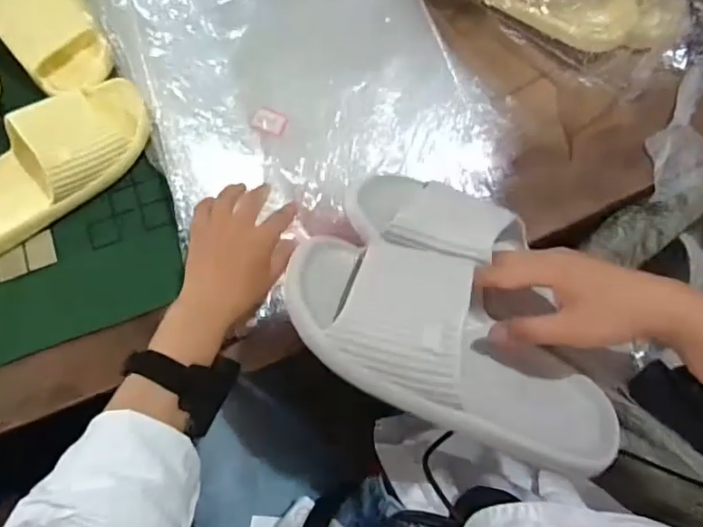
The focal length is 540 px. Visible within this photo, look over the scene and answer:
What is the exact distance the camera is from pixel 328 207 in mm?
535

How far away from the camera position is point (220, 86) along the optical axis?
551 millimetres

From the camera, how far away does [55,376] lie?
0.511m

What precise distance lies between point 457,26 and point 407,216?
327 millimetres

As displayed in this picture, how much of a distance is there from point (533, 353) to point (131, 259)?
403mm

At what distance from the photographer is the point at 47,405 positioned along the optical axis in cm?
49.4

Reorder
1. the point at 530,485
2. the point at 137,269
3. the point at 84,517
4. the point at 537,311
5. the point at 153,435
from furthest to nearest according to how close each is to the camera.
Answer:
the point at 137,269
the point at 530,485
the point at 537,311
the point at 153,435
the point at 84,517

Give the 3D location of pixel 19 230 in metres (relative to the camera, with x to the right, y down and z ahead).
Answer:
(-0.334, -0.033, 0.542)

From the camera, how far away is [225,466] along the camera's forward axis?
541mm

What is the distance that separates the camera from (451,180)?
0.520 m

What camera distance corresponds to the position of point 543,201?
57.6 cm

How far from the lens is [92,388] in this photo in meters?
0.497

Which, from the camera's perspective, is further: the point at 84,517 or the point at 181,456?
the point at 181,456

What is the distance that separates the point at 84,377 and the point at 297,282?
262 mm

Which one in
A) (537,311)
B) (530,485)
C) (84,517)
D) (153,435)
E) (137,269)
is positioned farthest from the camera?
(137,269)

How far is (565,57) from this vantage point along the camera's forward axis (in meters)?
0.586

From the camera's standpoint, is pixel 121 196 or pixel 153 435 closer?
pixel 153 435

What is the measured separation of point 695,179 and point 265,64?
18.34 inches

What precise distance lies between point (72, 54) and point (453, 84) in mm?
413

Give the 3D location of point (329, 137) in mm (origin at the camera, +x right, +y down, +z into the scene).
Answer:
(-22, -128, 544)

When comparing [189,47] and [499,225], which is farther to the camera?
[189,47]

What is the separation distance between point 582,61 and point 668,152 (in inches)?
5.25

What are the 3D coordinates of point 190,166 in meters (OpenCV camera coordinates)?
(-0.157, -0.095, 0.527)
